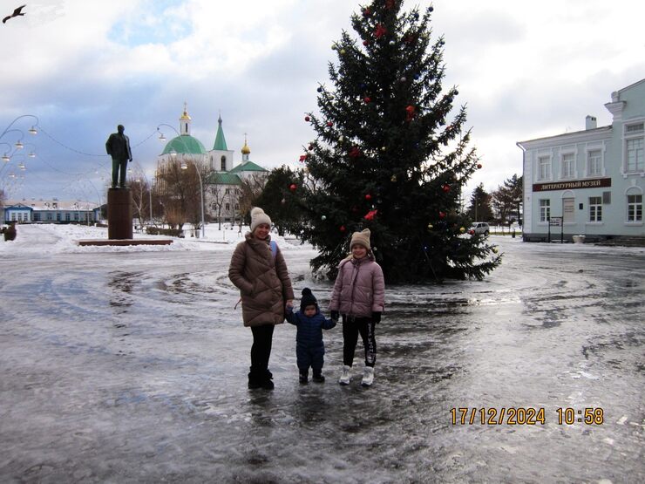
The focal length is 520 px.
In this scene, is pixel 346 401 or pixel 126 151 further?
pixel 126 151

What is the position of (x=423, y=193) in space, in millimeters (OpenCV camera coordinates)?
(2489, -1207, 12930)

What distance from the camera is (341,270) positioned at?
559 centimetres

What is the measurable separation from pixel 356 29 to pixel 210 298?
809 cm

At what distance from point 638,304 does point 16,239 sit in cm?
4554

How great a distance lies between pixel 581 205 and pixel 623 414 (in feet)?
131

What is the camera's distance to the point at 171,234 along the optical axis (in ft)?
164

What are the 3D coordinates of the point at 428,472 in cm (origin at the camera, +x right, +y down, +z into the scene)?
(69, 150, 340)

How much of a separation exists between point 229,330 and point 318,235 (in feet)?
19.1

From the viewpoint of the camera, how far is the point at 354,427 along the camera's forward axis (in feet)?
13.6

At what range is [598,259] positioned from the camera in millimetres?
23688

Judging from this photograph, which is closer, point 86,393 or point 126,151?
point 86,393

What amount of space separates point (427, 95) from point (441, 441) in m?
11.2

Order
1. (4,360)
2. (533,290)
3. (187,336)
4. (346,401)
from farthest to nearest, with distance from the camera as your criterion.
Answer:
(533,290) → (187,336) → (4,360) → (346,401)

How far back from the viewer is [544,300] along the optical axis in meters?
11.0

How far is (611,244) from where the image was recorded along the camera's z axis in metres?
36.4

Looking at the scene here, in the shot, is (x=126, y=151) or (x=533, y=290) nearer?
(x=533, y=290)

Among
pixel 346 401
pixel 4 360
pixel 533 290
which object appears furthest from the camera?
pixel 533 290

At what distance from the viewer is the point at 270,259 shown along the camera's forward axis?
514cm

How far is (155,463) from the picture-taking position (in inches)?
138

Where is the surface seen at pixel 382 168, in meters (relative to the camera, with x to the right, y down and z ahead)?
(1.49, -1.83, 13.04)

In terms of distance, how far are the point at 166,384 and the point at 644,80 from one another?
133 ft

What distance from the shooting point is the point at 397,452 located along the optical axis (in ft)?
12.1
